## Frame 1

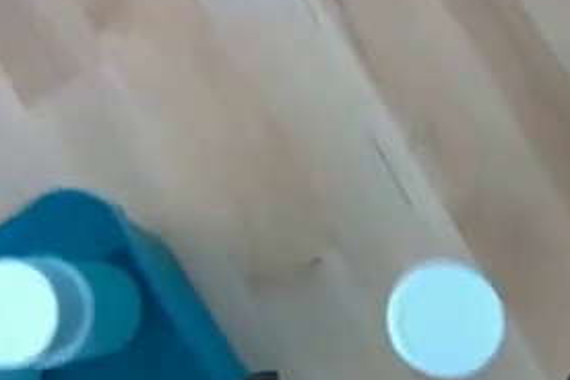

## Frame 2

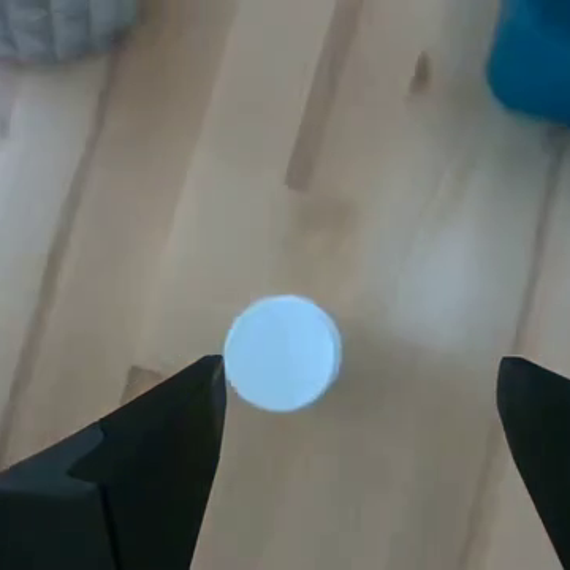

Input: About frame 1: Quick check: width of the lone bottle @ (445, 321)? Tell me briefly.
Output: Something like 3.9 cm.
